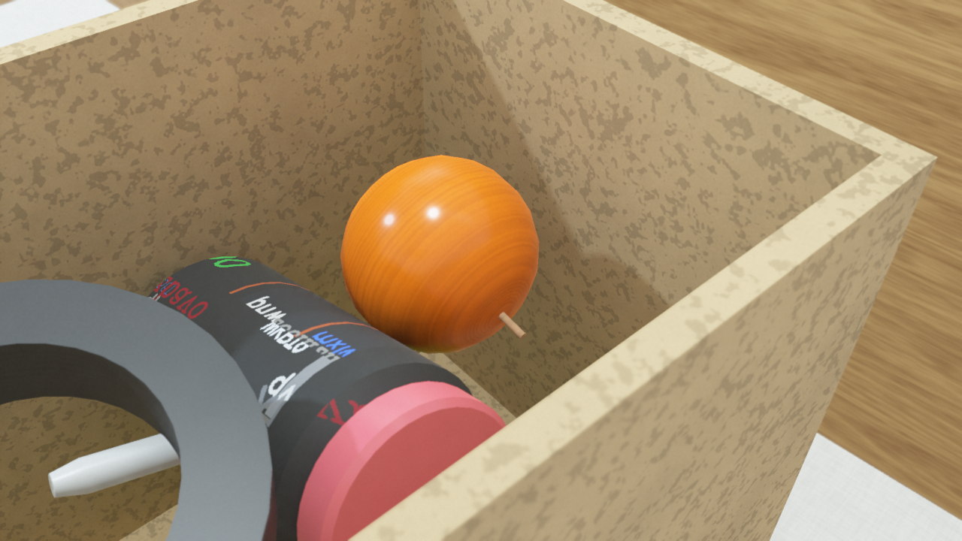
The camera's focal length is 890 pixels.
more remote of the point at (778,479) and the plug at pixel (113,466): The point at (778,479)
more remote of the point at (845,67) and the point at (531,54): The point at (845,67)
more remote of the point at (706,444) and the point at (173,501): The point at (173,501)
